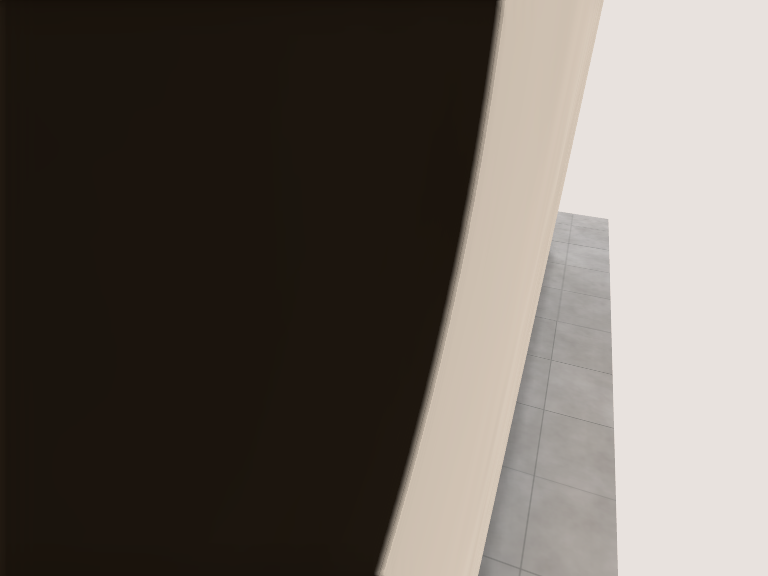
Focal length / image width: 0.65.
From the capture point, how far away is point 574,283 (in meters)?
2.70

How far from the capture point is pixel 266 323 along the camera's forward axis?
0.13 meters

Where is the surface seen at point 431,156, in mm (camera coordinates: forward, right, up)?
(246, 23, 64)

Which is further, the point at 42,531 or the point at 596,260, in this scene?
the point at 596,260

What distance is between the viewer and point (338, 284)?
16.8cm

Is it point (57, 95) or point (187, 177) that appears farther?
point (187, 177)

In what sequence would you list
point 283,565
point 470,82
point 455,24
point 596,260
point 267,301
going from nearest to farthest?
point 267,301, point 283,565, point 455,24, point 470,82, point 596,260

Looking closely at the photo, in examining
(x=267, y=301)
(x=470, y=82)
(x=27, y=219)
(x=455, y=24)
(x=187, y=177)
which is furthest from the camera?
(x=470, y=82)

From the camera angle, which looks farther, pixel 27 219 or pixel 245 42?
pixel 245 42

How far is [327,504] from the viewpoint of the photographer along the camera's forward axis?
205mm

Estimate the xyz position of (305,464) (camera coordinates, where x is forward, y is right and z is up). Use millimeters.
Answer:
(173, -27, -60)

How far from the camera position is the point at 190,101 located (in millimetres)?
87

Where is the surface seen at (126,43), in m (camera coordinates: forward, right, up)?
(0.073, -0.037, 0.035)

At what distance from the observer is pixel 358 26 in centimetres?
14.3

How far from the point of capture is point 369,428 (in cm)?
24.1

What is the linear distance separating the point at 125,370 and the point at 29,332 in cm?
2.0

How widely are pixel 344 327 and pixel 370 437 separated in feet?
0.29

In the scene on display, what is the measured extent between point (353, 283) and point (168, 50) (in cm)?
10.9

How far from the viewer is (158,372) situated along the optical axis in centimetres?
9.4

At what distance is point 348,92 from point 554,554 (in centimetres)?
151.4

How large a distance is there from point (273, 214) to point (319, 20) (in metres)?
0.05

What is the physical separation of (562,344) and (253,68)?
2.27 m

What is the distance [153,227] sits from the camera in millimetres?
85
